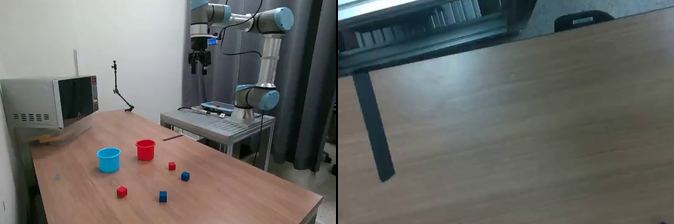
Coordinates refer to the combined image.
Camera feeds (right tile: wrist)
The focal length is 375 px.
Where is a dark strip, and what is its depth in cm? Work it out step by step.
Position in the image: (373, 126)
Opposite edges: (360, 73), (388, 179)
Size in pixels = √((388 − 360)² + (179 − 73)²) = 110 px
Physical size ≈ 15.6 cm
Depth = focal length × physical size ÷ size in pixels = 375 × 15.6 ÷ 110 = 53.2 cm
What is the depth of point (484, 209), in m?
0.554
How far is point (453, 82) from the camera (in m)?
0.534
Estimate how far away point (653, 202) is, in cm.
55.8
